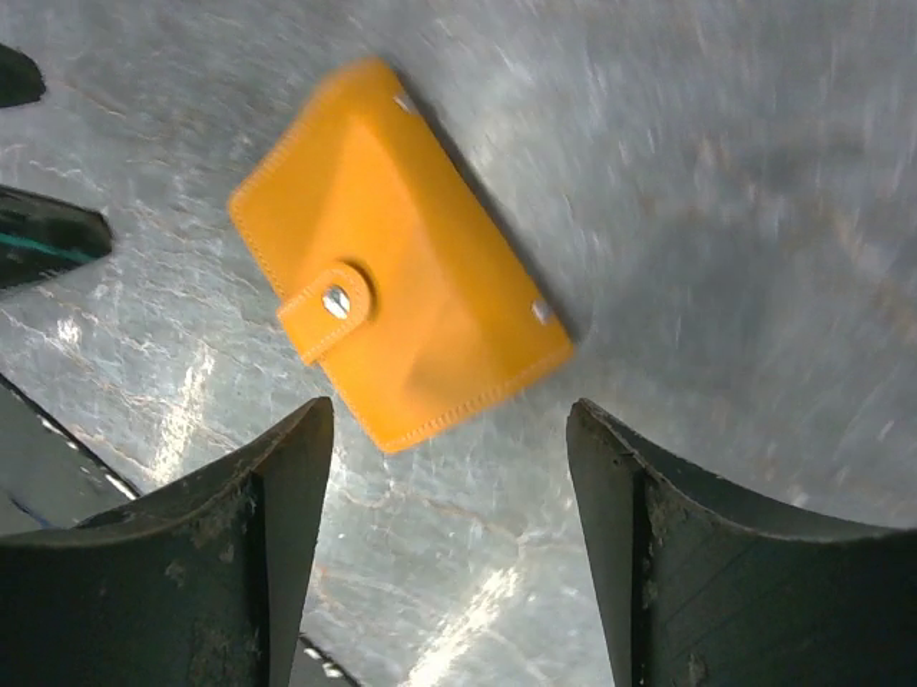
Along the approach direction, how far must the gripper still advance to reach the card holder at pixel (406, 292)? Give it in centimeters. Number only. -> 3.8
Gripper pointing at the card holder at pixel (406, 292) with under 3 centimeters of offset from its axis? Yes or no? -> Yes
